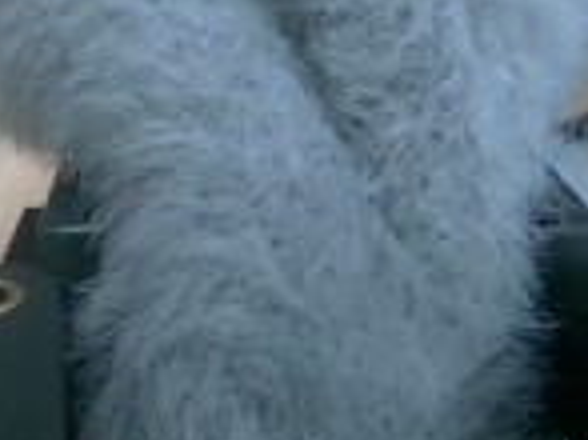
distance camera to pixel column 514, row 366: 83 millimetres
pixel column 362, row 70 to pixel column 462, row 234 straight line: 17 millimetres
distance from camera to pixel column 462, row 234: 80 millimetres
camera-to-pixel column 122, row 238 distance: 79 millimetres
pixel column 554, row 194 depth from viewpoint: 87 millimetres
